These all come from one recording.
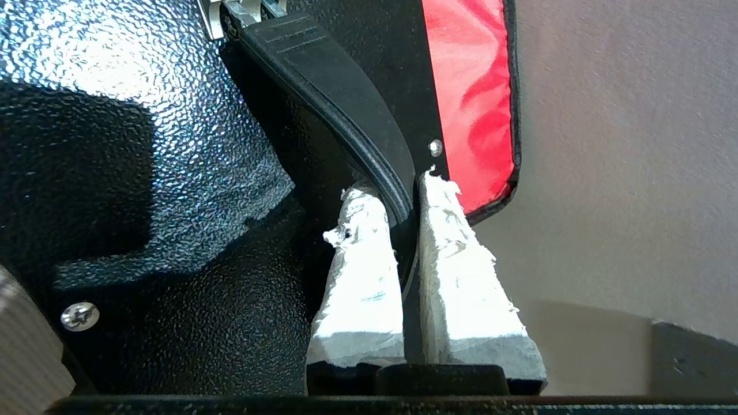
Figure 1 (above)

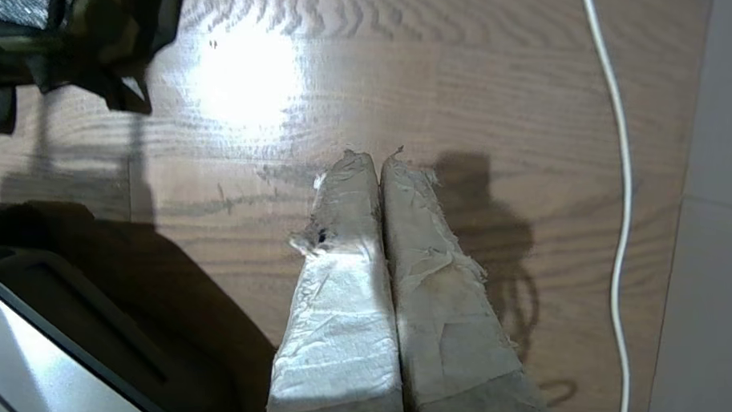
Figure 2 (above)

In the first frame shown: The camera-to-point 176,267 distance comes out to 5.3 inches.
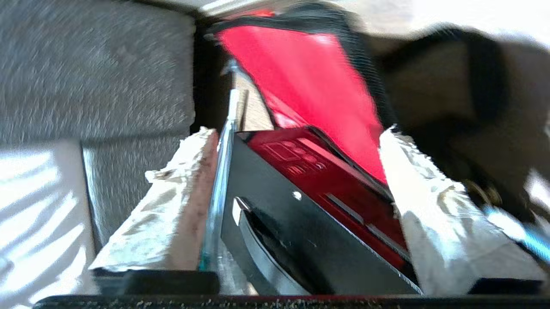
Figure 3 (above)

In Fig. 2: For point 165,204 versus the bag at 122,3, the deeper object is point 165,204.
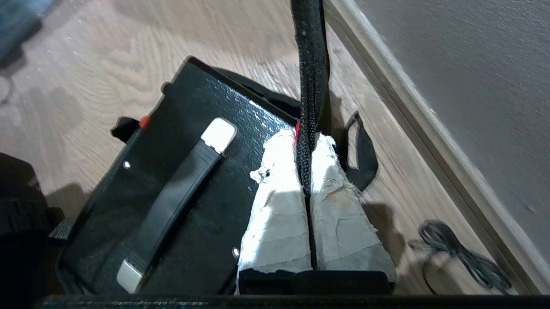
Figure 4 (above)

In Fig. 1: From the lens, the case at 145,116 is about 4.8 inches away.
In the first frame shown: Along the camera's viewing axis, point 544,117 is 13.1 inches out.
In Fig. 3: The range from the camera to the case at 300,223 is 9.6 inches.
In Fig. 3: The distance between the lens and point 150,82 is 21.5 inches.
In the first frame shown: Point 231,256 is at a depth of 5.8 inches.
